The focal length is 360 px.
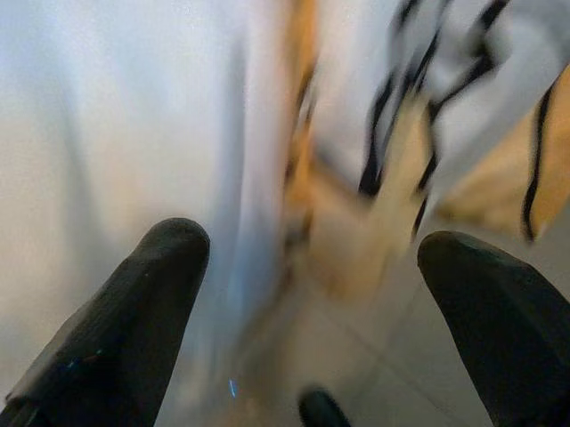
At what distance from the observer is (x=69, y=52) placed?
0.08 m

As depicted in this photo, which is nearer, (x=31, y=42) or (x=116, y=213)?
(x=31, y=42)

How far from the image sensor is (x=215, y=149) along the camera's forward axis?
0.335 feet

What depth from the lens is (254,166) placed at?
111mm

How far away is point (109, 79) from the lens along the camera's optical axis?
8.8 cm

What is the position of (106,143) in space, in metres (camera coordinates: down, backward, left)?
(-0.019, -0.094, 0.047)

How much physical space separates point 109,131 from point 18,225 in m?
0.03

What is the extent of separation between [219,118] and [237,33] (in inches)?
0.92

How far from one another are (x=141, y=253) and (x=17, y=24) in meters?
0.06

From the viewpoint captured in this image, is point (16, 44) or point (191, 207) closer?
point (16, 44)

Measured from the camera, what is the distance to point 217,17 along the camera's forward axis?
0.10 metres

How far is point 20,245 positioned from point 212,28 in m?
0.07

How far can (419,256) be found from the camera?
0.359 feet

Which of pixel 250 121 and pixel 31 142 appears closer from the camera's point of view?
pixel 31 142

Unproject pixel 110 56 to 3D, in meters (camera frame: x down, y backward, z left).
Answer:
(-0.038, -0.086, 0.042)

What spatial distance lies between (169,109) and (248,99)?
2.2cm

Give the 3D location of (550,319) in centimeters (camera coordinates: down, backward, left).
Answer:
(1.8, -6.1, -4.5)

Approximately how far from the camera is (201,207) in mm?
106

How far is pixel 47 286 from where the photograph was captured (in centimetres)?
9.6

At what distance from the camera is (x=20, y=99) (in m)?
0.08
